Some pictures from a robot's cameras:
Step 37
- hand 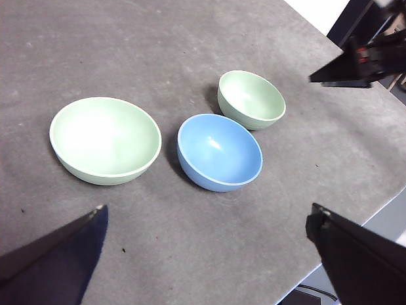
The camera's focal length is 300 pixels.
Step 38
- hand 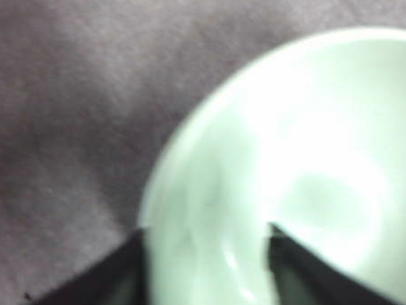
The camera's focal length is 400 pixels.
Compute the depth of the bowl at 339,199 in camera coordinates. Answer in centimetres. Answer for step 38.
20.4
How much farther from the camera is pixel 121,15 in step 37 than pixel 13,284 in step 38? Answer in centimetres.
50.0
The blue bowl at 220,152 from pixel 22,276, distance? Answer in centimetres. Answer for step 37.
43.5
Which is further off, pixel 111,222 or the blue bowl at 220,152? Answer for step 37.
blue bowl at 220,152
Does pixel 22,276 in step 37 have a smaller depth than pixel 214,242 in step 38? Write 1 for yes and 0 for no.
1
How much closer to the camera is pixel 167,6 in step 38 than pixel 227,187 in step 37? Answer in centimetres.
18.9
